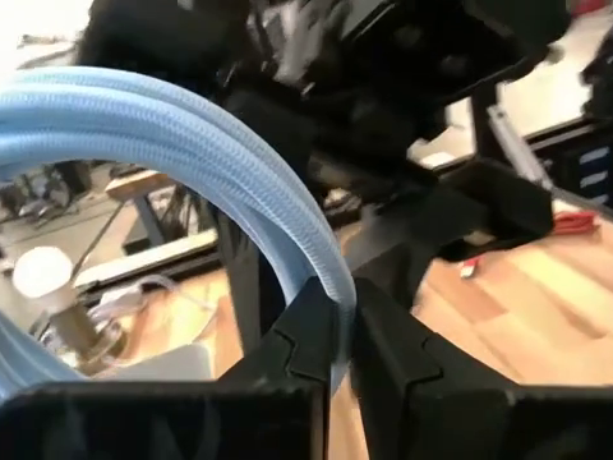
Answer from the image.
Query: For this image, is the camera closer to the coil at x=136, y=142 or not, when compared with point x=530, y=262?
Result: Yes
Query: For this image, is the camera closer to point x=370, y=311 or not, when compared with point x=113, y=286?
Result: Yes
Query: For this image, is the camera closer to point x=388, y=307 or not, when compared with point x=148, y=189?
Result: Yes
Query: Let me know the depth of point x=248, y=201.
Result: Approx. 9.0 centimetres
